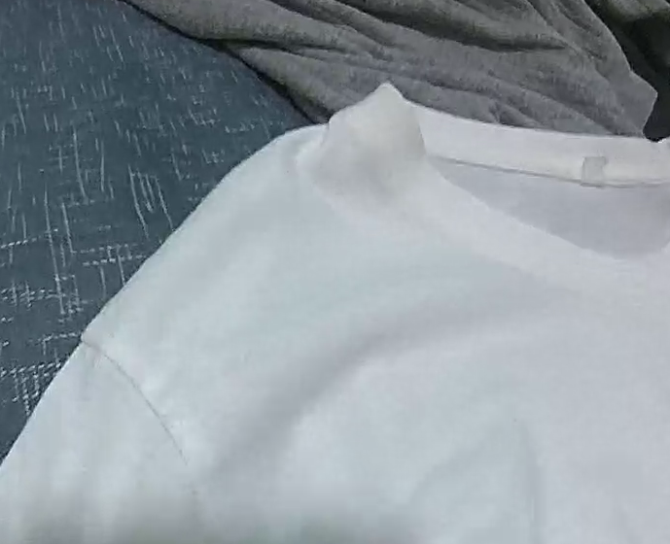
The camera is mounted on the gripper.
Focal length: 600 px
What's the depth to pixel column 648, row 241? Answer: Looks like 25.4 cm.
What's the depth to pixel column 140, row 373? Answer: Looks like 13.3 cm.
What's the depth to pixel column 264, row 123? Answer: Looks like 24.1 cm.
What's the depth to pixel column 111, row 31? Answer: Looks like 28.2 cm.
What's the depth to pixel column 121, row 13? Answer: Looks like 30.2 cm.
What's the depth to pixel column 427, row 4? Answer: Looks like 33.3 cm.
